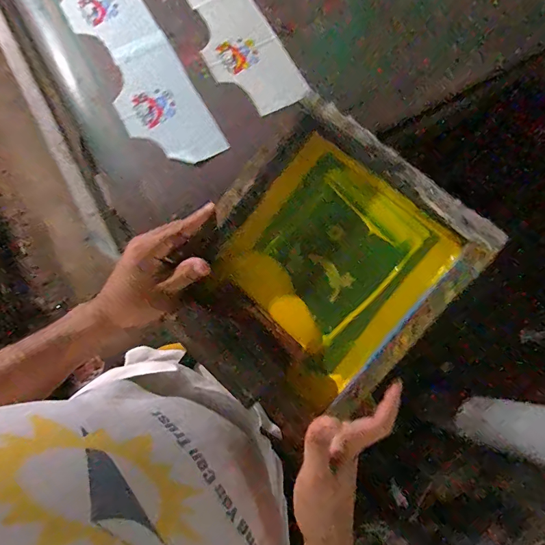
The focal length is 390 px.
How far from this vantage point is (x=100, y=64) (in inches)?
32.13

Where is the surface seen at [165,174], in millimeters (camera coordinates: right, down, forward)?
(-204, -187, 737)

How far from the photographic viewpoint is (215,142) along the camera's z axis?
0.733m

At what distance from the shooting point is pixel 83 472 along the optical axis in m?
0.233

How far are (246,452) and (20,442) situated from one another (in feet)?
0.744

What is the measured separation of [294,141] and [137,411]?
30.5cm

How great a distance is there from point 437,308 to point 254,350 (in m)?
0.195

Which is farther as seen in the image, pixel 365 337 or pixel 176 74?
pixel 176 74

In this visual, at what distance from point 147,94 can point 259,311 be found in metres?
0.562

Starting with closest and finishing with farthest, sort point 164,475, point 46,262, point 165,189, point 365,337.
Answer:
1. point 164,475
2. point 365,337
3. point 165,189
4. point 46,262

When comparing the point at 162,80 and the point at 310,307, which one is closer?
the point at 310,307

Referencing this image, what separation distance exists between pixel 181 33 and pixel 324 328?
2.420ft

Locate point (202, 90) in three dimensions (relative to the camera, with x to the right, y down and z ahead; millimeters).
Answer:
(-141, -365, 779)

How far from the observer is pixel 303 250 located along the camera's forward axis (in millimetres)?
440

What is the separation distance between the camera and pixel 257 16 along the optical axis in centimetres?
78.1

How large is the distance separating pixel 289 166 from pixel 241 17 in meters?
0.549

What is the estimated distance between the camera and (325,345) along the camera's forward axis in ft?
1.399

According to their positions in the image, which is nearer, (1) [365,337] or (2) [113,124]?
(1) [365,337]

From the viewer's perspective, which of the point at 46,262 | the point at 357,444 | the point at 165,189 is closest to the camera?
the point at 357,444

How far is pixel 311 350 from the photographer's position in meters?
0.427

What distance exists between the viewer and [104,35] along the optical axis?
0.801 meters

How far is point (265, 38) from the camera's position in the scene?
0.775m

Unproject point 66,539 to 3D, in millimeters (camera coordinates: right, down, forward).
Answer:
(-106, 138, 200)
